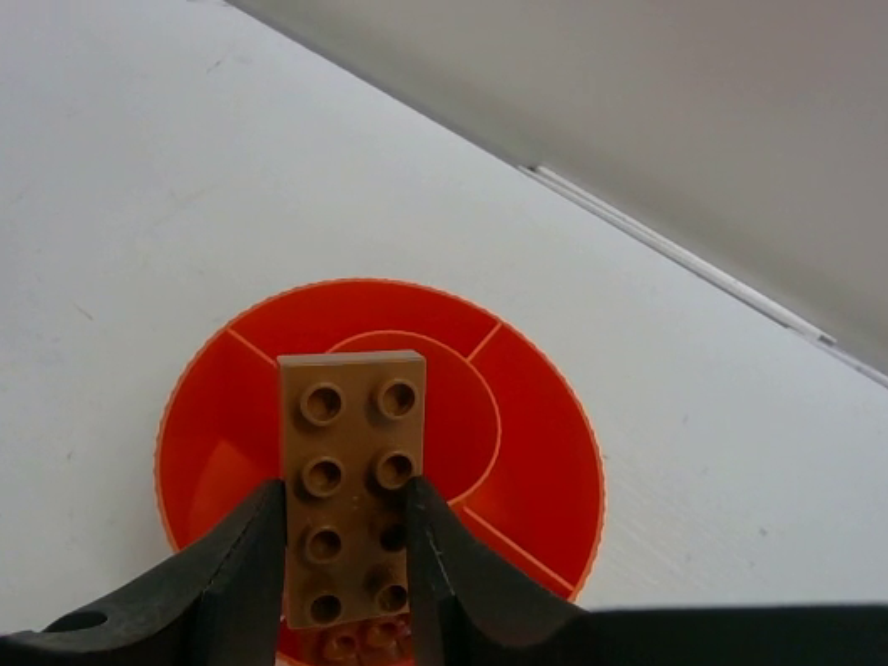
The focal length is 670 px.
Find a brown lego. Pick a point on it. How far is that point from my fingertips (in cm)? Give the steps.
Where the fingertips would meet: pixel (347, 493), depth ≈ 14.9 cm
Brown lego: pixel (351, 403), depth ≈ 14.5 cm
Forward = object depth - fingertip depth = 14.5 - 14.9 = -0.4 cm
Right of the fingertips ≈ 0.1 cm
Down from the fingertips ≈ -2.0 cm
Straight-line distance = √(forward² + right² + down²) = √((-0.4)² + 0.1² + (-2.0)²) = 2.0 cm
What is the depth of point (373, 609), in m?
0.158
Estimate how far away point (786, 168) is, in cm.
38.6
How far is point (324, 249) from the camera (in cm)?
39.0
